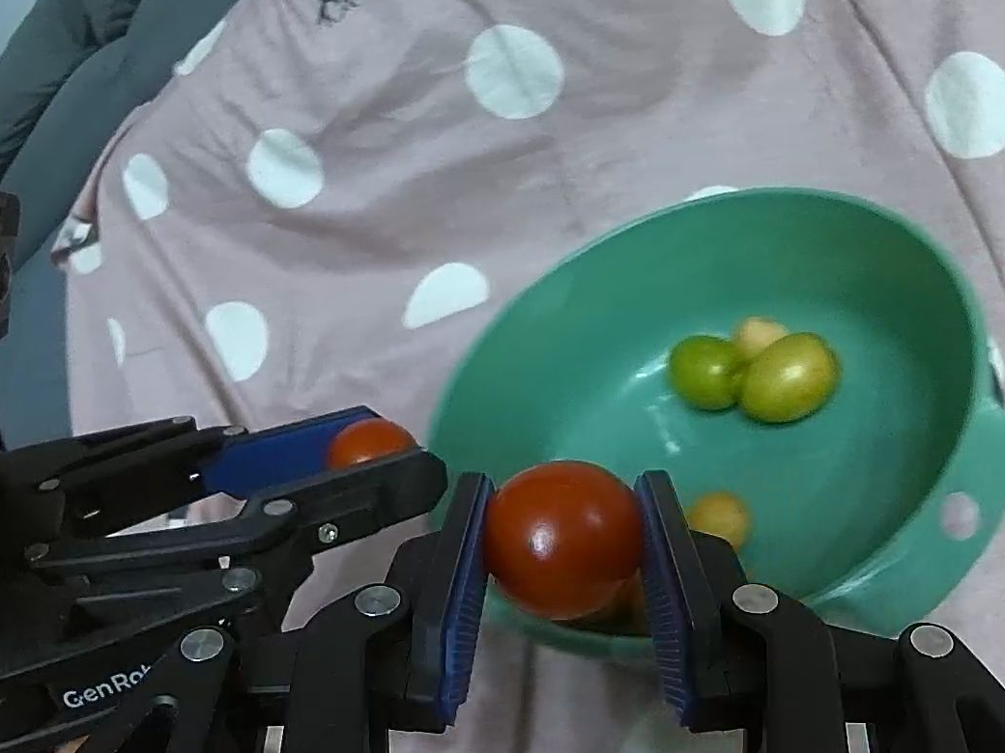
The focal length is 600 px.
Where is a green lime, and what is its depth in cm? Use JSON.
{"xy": [703, 363], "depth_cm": 26.4}
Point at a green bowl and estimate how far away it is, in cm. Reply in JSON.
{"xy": [875, 498], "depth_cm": 20.2}
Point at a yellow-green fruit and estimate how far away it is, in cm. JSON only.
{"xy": [795, 376], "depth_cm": 23.4}
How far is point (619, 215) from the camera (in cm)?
43.0
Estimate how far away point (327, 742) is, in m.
0.051
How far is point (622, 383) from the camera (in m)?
0.301
